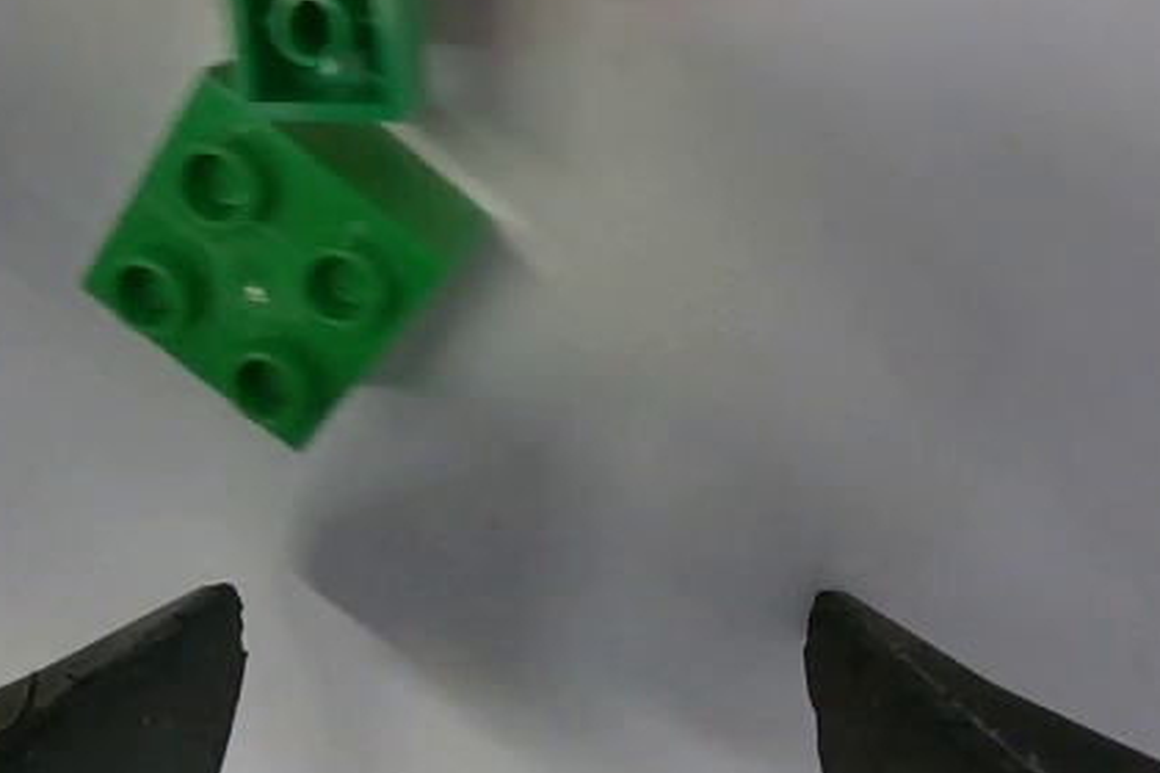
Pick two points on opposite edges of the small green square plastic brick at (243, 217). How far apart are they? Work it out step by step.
Physical span: about 3.0 cm
Endpoints: (160, 154), (396, 332)
Span in the image = sqrt((396 - 160)^2 + (332 - 154)^2) = 296 px
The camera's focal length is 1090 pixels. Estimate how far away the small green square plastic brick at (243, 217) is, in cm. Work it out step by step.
Distance from the camera = focal length * physical span / span in the image = 1090 * 3.0 / 296 = 11.0 cm
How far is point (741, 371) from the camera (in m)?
0.132
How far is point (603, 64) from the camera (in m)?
0.117
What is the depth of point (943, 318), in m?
0.125
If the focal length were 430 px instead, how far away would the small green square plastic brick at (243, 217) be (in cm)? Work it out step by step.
Distance from the camera = focal length * physical span / span in the image = 430 * 3.0 / 296 = 4.4 cm
